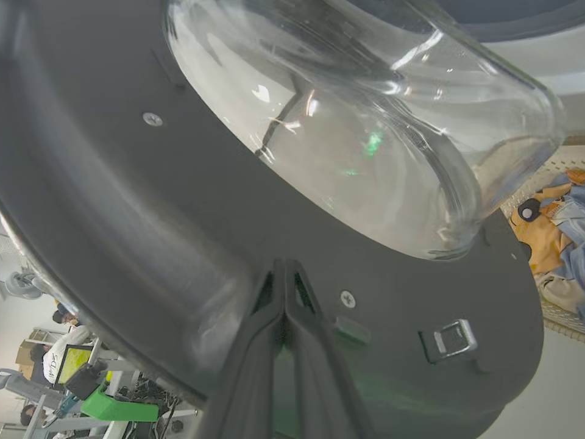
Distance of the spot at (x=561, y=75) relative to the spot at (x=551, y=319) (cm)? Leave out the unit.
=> 27.8
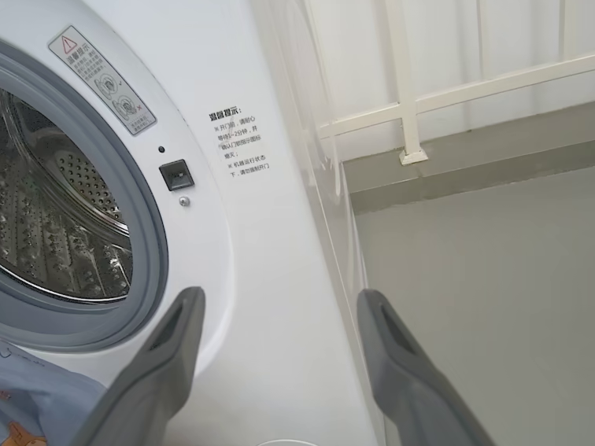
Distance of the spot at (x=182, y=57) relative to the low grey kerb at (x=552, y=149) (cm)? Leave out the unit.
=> 103.5
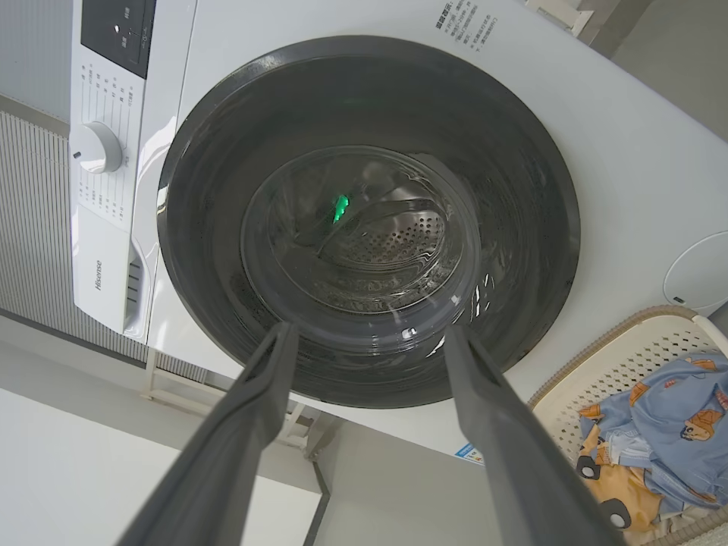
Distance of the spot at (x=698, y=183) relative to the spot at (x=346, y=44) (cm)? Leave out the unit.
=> 37.0
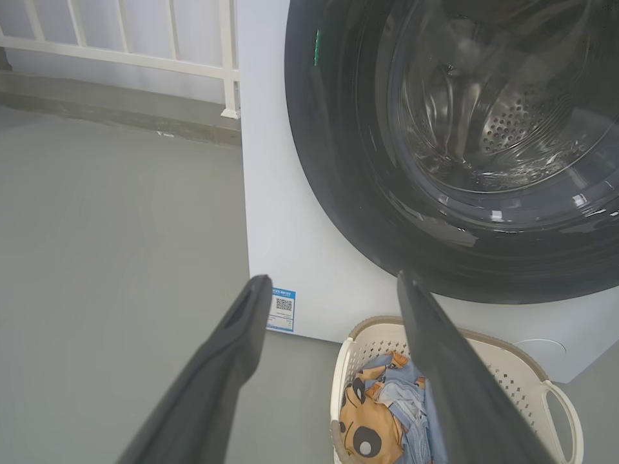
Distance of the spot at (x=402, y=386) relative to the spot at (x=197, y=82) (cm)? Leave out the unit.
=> 123.0
